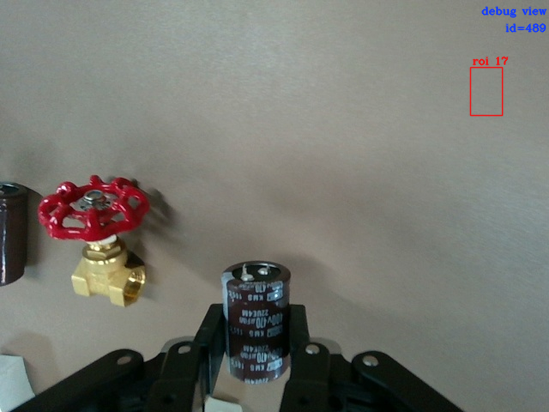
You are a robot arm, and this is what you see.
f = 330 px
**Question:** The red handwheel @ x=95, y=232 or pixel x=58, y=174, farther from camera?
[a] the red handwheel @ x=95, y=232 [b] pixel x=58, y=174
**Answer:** b

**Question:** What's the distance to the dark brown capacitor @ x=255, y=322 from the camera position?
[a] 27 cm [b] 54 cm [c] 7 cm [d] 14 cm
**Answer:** d

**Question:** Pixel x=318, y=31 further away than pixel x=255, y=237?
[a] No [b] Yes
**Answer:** a

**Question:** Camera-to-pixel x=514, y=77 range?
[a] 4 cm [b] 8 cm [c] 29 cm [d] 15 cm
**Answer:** d

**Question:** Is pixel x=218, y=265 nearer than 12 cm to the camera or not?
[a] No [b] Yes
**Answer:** a

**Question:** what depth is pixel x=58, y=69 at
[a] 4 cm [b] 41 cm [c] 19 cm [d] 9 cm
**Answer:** c

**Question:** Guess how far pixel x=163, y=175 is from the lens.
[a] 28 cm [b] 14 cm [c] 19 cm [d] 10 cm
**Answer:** c

